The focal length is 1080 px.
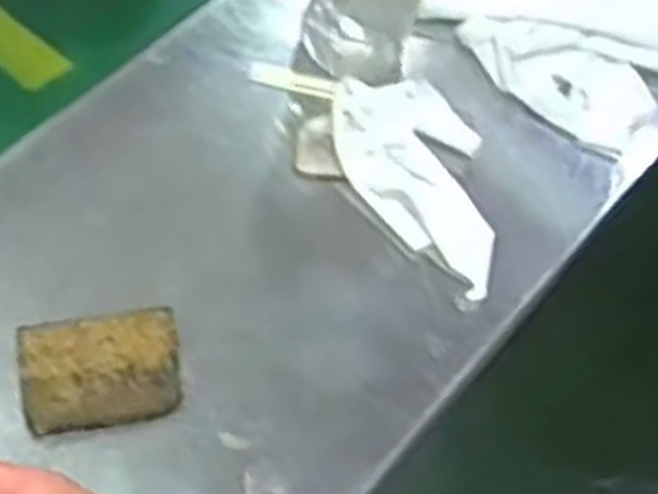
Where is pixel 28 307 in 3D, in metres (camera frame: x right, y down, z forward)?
(-0.140, 0.029, 0.495)

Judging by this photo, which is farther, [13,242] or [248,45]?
[248,45]

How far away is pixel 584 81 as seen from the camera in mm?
616

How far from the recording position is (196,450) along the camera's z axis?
1.553 ft

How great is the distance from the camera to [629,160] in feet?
1.926

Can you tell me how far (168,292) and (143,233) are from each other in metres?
0.035

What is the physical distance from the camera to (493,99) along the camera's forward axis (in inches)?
23.41

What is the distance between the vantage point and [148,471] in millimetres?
466

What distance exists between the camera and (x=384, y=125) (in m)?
0.569

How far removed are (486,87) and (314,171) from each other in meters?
0.113

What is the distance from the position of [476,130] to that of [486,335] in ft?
0.371

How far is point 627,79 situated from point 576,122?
45 millimetres

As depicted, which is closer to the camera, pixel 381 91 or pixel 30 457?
pixel 30 457

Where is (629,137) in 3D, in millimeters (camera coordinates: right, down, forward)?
(157, -59, 595)

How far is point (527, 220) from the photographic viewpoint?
0.557 m

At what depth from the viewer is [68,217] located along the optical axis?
0.521 metres

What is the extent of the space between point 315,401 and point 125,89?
7.61 inches

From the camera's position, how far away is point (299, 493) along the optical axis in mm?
477

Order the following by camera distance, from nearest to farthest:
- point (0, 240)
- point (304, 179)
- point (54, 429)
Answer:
point (54, 429) → point (0, 240) → point (304, 179)

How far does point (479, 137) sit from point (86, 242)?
0.690 ft

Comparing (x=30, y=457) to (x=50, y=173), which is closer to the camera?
(x=30, y=457)

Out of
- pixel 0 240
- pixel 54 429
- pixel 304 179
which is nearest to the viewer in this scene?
pixel 54 429

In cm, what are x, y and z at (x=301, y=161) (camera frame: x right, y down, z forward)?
(-1.5, -4.4, 56.2)
